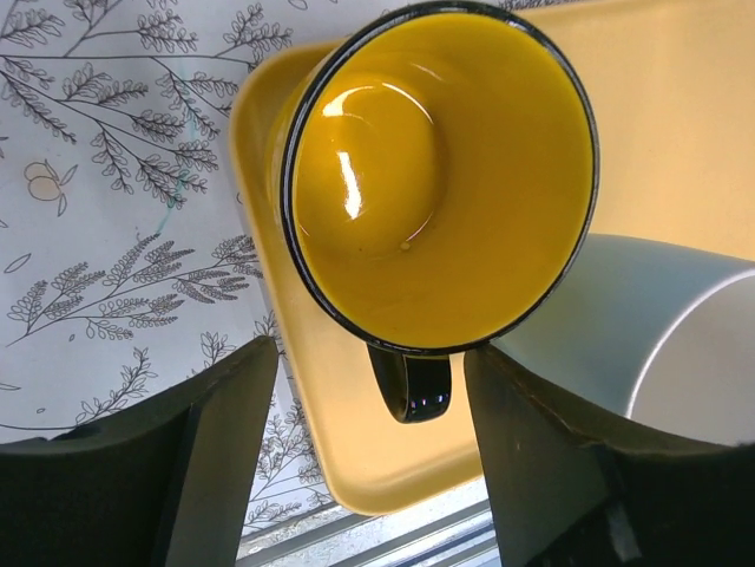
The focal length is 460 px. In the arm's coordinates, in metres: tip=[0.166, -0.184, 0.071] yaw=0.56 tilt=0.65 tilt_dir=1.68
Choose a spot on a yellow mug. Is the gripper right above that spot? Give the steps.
Yellow mug: pixel (433, 150)
Spot straight below the gripper: (326, 293)
Offset right in the image: about 0.044 m
Offset up in the image: about 0.061 m
Image right, in the arm's axes = (cos(yaw), sin(yaw)) = (cos(0.56), sin(0.56)) = (0.847, 0.531)
Image up, in the arm's axes = (-sin(yaw), cos(yaw)) = (-0.531, 0.847)
Move = offset right * image right + offset up * image up = 0.044 * (0.847, 0.531) + 0.061 * (-0.531, 0.847) = (0.005, 0.075) m
Target = tip + move = (0.166, -0.184) + (0.005, 0.075) = (0.171, -0.109) m
Length of the move = sqrt(0.005^2 + 0.075^2) = 0.075 m
Lined up (within 0.02 m)? 0.075 >= 0.02, so no
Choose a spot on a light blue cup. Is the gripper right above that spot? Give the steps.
Light blue cup: pixel (645, 330)
Spot straight below the gripper: (326, 293)
Offset right in the image: about 0.072 m
Offset up in the image: about 0.011 m (as if seen from straight overhead; perspective puts the point's pixel below the landing spot)
Image right, in the arm's axes = (cos(yaw), sin(yaw)) = (cos(0.56), sin(0.56)) = (0.847, 0.531)
Image up, in the arm's axes = (-sin(yaw), cos(yaw)) = (-0.531, 0.847)
Move = offset right * image right + offset up * image up = 0.072 * (0.847, 0.531) + 0.011 * (-0.531, 0.847) = (0.055, 0.048) m
Target = tip + move = (0.166, -0.184) + (0.055, 0.048) = (0.221, -0.136) m
Length of the move = sqrt(0.055^2 + 0.048^2) = 0.073 m
Lined up (within 0.02 m)? 0.073 >= 0.02, so no
